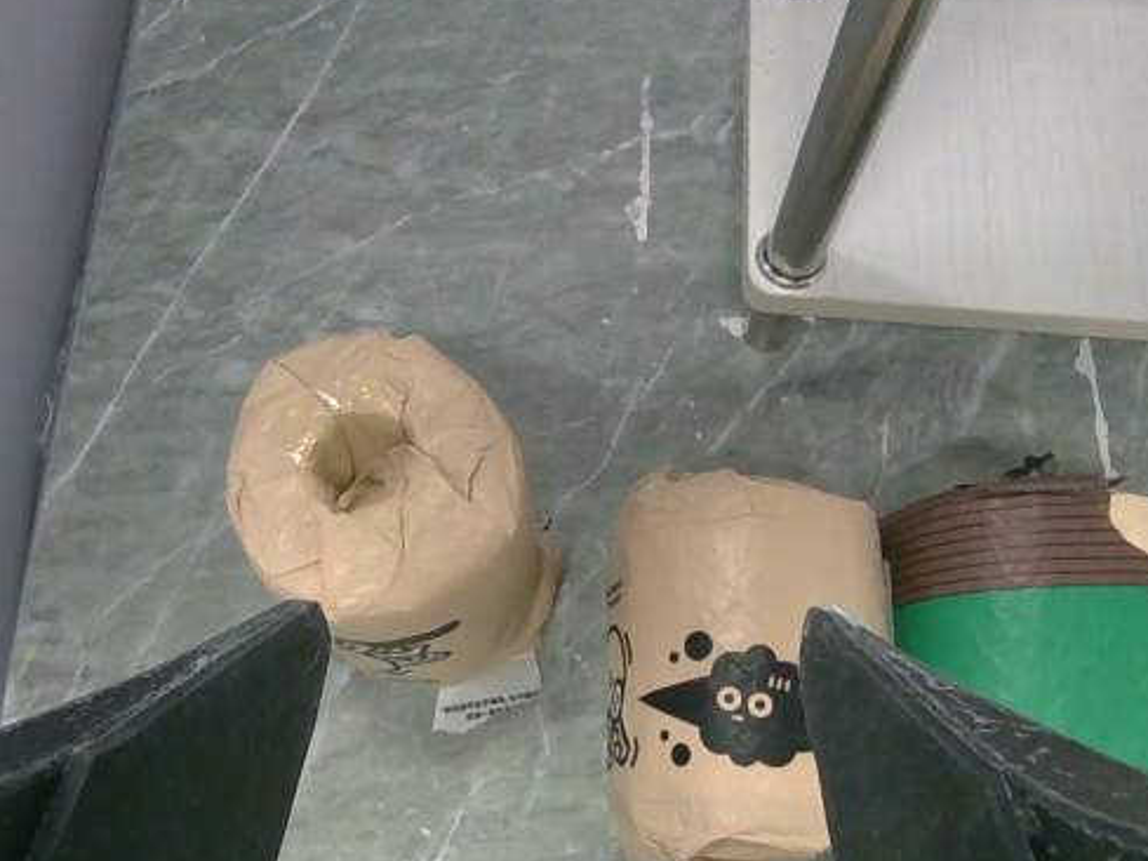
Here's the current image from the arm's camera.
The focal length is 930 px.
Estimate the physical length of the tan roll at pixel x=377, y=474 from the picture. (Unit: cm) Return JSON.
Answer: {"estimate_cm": 15}
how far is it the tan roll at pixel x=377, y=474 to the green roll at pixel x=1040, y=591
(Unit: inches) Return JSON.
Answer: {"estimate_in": 9}
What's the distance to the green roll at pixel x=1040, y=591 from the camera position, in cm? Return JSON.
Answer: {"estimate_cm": 32}
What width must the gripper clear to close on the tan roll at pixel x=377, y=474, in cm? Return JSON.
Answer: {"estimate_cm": 10}
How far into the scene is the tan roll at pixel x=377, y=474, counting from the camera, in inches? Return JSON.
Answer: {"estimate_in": 13}
